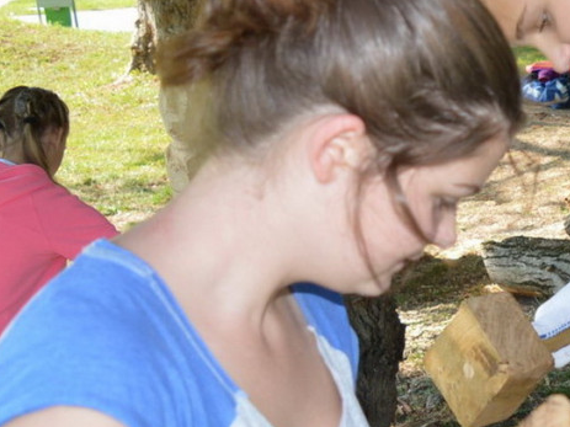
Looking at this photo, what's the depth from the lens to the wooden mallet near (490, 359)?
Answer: 1.68 metres.
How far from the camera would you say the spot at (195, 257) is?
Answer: 1.34 metres.
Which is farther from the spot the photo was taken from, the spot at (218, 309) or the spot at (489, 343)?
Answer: The spot at (489, 343).
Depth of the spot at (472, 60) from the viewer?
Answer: 1.30 metres.
